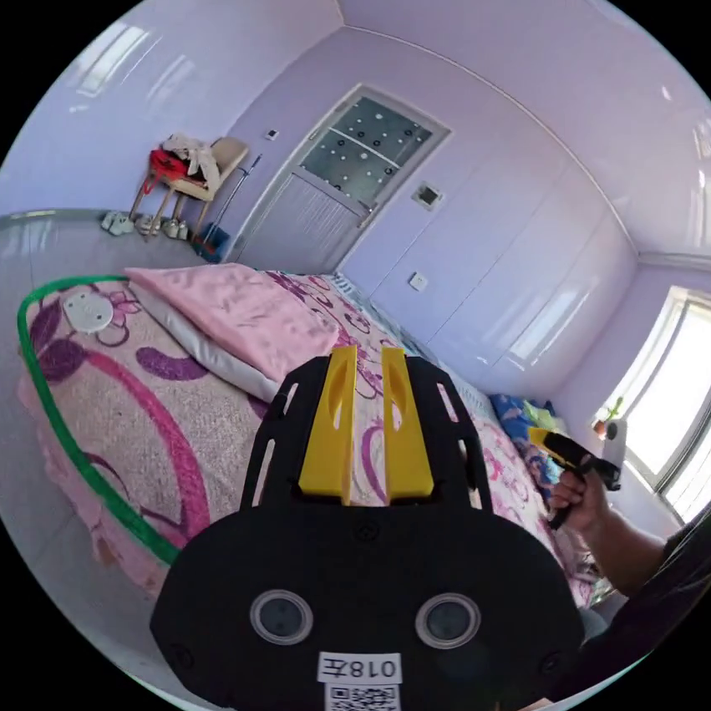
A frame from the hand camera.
Let me know the depth of the spot at pixel <232, 201>. [m] Round it.
1.5 meters.
The spot at pixel <392, 292> and the spot at pixel <295, 316>: which is further from the camera?
The spot at pixel <392, 292>.
farther from camera: the spot at pixel <490, 414> or the spot at pixel <187, 368>?
The spot at pixel <490, 414>.
If you stretched a string from the spot at pixel <295, 316> straight to the spot at pixel <187, 368>, how long would it be? [m] Round it.
0.3 meters.
The spot at pixel <432, 286> — depth? [m] Round it.
1.5 meters.
I'd like the distance from the camera to the spot at pixel <558, 278>. [m] Round it.
1.3 meters.
Between the spot at pixel <432, 286> and the spot at pixel <392, 292>, how far is it? [m] Round it.
0.3 meters.
I'd like to know the distance between the spot at pixel <232, 201> and the spot at pixel <558, 278>. [m] Round it.
2.7 meters.
